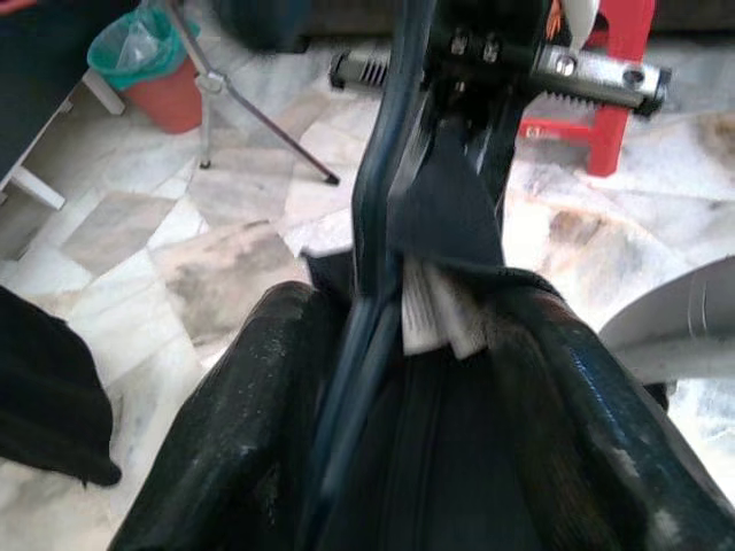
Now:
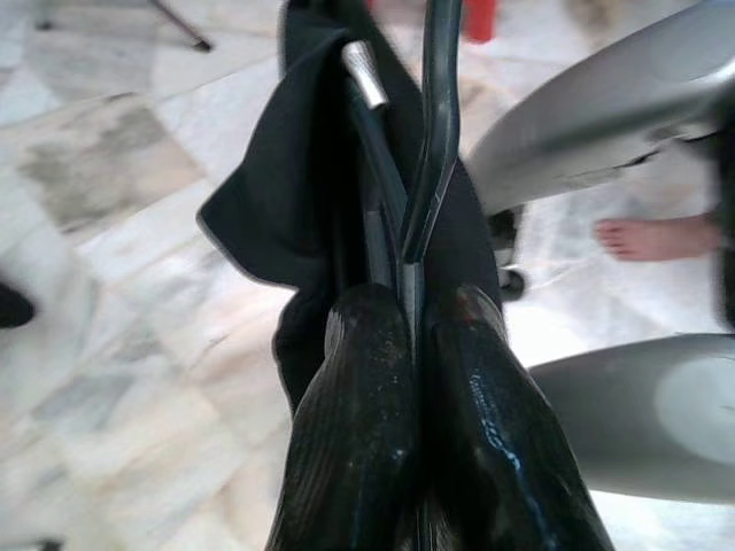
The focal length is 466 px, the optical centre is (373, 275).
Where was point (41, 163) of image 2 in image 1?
[186, 280]
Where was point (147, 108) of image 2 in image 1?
[278, 234]
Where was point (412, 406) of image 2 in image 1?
on the gripper
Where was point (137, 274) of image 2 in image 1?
hidden
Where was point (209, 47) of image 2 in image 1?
[337, 181]
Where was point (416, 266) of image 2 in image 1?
moved
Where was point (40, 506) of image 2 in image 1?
out of view
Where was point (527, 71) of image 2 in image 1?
[656, 204]
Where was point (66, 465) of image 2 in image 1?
out of view
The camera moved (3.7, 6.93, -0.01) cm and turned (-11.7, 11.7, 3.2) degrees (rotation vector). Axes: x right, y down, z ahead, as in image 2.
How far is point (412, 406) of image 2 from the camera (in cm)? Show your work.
Match in image 1: it moves with the camera, so can't triangulate
Depth by eye ≈ 6.2 cm
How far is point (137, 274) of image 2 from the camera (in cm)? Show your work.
Match in image 1: hidden, so can't triangulate
Depth by eye ≈ 92.0 cm
